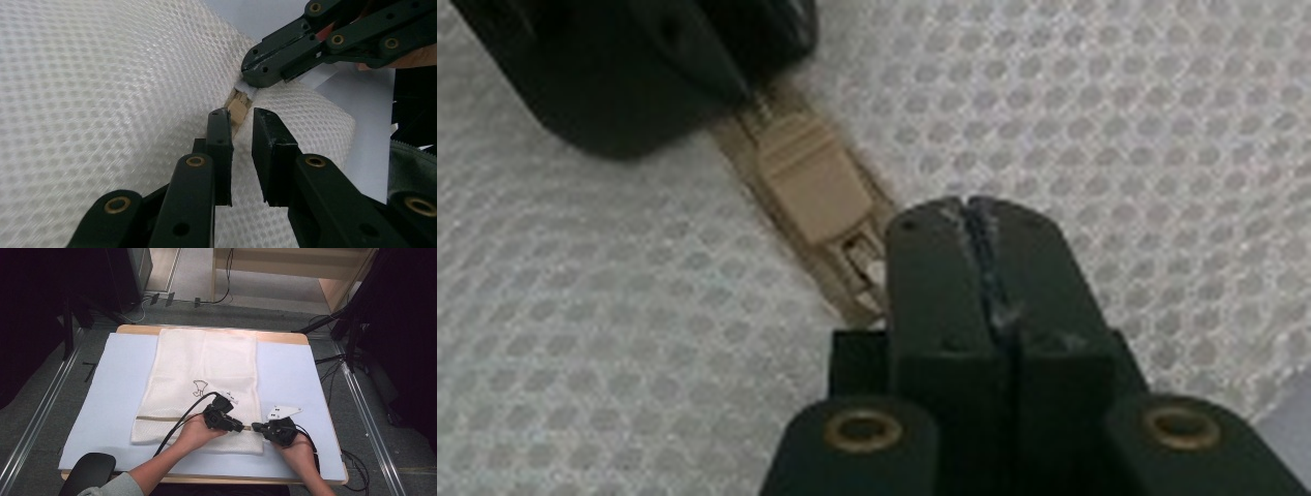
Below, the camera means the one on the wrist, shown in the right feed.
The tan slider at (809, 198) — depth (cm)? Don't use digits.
ten centimetres

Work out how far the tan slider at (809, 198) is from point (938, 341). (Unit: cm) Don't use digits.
three centimetres

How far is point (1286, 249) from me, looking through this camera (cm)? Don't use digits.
ten centimetres

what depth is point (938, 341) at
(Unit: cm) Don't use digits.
seven centimetres

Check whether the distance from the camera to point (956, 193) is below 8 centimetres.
no

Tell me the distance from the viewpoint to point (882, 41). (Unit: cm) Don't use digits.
twelve centimetres

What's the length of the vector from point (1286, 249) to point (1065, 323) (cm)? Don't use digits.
three centimetres

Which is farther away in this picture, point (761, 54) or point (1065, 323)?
point (761, 54)

